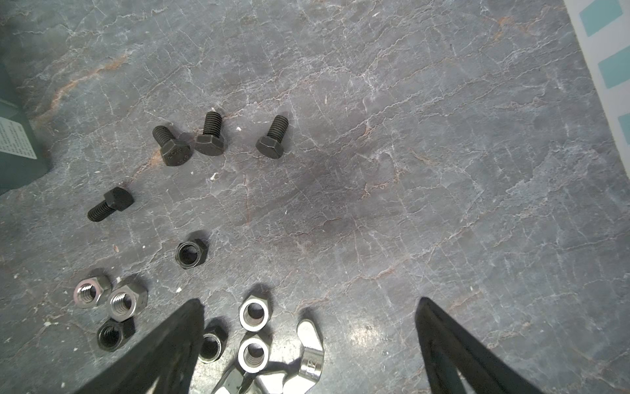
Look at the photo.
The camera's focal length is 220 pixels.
Query: Could you work out how far sideways the hand must move to line up with the black nut at (x=191, y=253)? In cm, please. No need to be exact. Leave out the unit. Use signs: + is right.
Result: -10
Query: Depth reading at the black screw at (x=119, y=199)? In cm, please. No need to be exact. Leave out the unit.
Result: 18
Query: Is the gripper more to the left than the black screw at (x=119, y=199) is?
Result: No.
